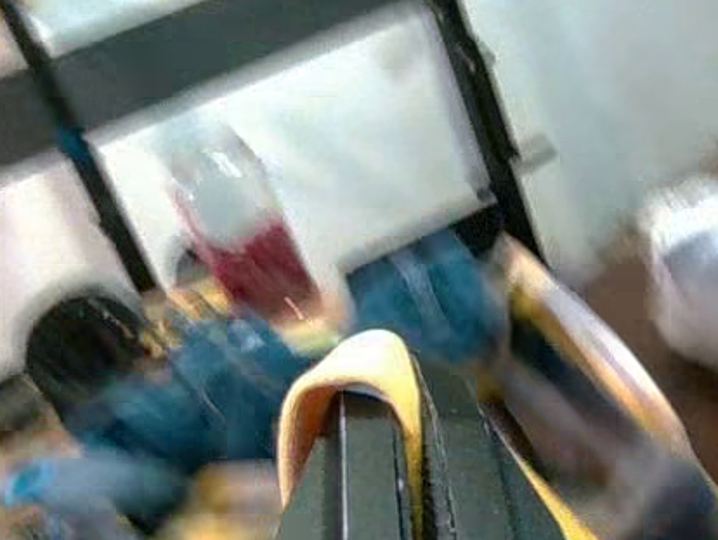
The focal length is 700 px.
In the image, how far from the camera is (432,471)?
0.247 ft

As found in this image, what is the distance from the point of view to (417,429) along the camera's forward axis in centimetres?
8.3

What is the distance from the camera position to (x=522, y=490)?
2.96 inches

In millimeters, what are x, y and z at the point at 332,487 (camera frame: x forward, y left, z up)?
(77, 3, -24)

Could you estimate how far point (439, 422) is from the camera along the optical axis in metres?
0.081

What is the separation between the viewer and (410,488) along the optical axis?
0.074 meters

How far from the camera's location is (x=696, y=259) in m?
0.449

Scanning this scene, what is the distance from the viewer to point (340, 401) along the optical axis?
3.35 inches

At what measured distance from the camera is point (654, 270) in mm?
480

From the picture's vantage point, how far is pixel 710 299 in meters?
0.455
